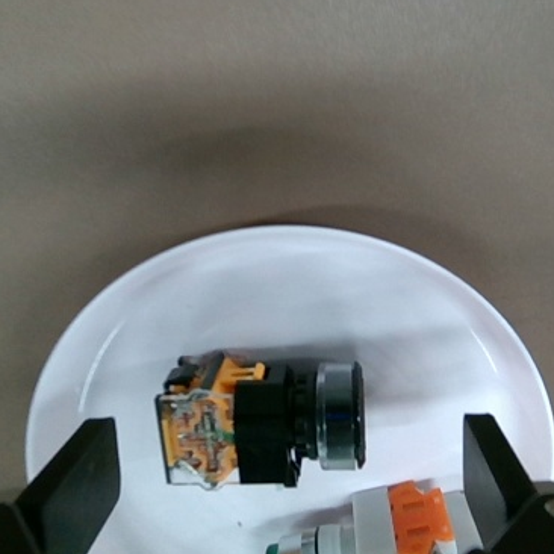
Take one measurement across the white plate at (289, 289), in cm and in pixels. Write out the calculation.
True span ≈ 17.5 cm
Edges: (28, 469), (502, 318)
Span in the image = √((502 - 28)² + (469 - 318)²) = 497 px
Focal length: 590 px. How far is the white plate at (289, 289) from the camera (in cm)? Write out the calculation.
Depth = focal length · true span / span in the image = 590 · 17.5 / 497 = 20.8 cm
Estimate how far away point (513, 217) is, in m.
0.206
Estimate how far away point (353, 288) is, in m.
0.204
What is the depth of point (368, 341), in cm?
21.2
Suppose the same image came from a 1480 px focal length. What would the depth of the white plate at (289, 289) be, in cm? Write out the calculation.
Depth = focal length · true span / span in the image = 1480 · 17.5 / 497 = 52.1 cm
